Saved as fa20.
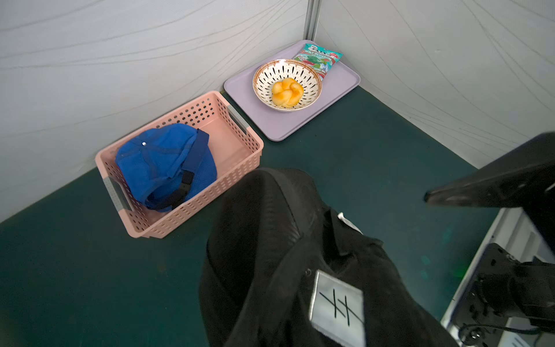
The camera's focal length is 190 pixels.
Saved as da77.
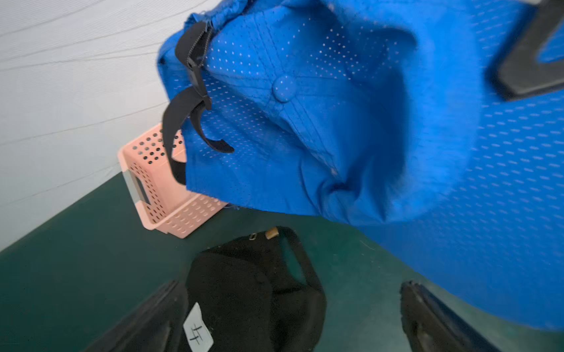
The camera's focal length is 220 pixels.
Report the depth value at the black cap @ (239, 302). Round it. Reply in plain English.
From the viewpoint of this photo, the black cap @ (239, 302) is 28 cm away.
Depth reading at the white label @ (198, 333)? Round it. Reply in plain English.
The white label @ (198, 333) lies at roughly 28 cm from the camera.
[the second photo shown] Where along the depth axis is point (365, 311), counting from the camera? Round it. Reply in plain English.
Point (365, 311) appears at a camera distance of 31 cm.
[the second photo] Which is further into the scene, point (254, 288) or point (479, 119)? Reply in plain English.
Depth comparison of point (254, 288) and point (479, 119): the farther is point (254, 288).
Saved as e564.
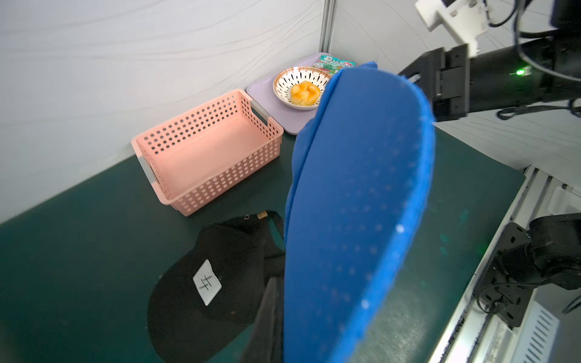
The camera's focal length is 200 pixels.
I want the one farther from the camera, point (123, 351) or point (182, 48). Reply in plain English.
Looking at point (123, 351) and point (182, 48), the one further back is point (182, 48).
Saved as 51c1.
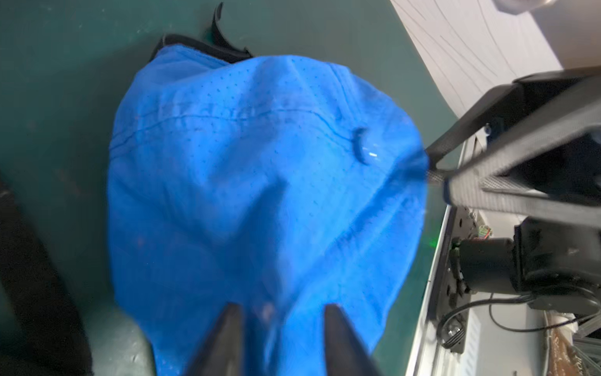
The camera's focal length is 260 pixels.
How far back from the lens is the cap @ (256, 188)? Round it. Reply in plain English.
The camera sees the cap @ (256, 188) at a depth of 9 cm.
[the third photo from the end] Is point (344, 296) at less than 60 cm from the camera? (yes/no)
Yes
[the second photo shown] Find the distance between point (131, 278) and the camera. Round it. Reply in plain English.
Looking through the camera, point (131, 278) is about 40 cm away.
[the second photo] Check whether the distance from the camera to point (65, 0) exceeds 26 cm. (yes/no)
Yes
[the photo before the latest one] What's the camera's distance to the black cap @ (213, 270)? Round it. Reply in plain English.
The distance between the lens and the black cap @ (213, 270) is 33 cm.
